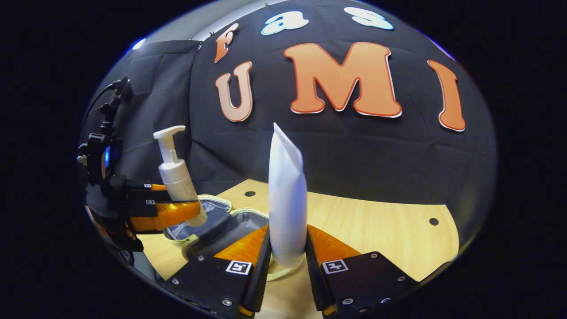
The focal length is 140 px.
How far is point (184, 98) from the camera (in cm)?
62.9
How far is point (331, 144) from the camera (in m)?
0.440
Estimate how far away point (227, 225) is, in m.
0.362
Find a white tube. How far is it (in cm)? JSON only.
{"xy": [286, 177], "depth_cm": 9.2}
